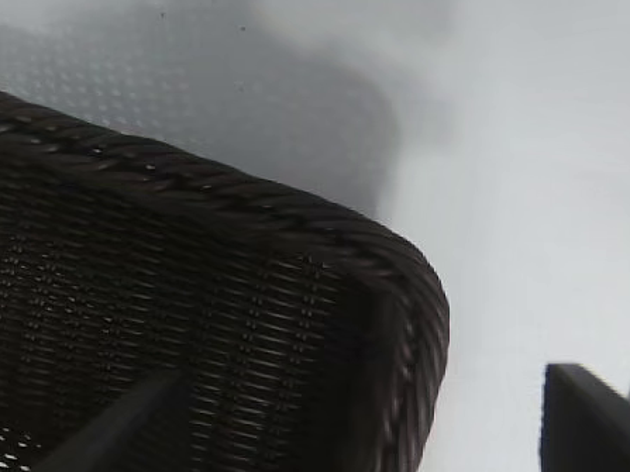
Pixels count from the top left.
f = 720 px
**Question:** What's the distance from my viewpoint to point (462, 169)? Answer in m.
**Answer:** 0.303

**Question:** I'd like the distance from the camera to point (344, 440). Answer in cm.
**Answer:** 30.5

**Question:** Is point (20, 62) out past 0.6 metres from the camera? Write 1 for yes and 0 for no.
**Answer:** 0

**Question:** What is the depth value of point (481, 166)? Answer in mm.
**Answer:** 302

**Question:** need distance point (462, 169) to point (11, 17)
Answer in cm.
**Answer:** 22.4

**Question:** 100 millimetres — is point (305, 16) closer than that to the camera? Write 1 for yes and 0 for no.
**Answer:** 0

